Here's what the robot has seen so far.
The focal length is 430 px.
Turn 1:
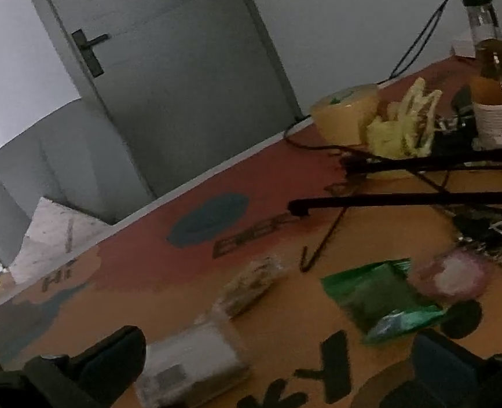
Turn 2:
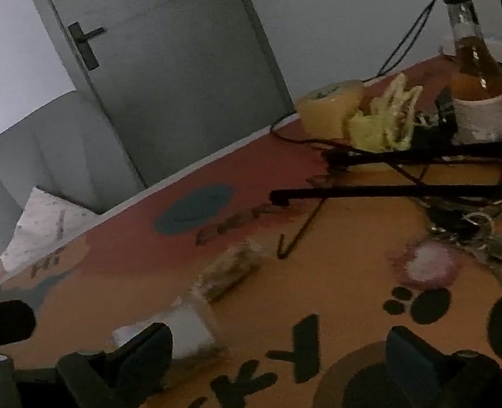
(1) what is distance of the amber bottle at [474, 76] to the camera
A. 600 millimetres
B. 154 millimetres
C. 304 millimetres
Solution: C
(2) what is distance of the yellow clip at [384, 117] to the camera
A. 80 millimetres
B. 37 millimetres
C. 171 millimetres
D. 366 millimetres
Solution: D
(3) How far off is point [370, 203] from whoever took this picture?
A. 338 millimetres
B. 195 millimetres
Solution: A
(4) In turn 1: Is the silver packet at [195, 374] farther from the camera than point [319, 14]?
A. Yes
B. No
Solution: B
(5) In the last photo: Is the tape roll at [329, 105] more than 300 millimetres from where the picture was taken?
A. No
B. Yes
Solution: B
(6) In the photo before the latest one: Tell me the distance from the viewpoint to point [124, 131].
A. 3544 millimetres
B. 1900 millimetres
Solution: B
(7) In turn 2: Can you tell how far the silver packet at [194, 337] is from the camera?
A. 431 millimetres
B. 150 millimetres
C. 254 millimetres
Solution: C
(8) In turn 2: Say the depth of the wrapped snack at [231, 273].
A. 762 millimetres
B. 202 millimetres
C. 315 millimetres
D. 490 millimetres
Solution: C
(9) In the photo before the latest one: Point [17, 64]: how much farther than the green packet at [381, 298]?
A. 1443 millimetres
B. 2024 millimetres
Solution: A
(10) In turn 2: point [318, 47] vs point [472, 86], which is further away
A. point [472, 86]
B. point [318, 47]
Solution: B
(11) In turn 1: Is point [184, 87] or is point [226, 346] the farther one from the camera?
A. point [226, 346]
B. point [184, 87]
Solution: B
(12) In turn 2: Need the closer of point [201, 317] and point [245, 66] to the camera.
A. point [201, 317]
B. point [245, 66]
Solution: A
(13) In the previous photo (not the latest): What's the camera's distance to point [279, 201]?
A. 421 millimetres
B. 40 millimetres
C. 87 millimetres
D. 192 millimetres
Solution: A
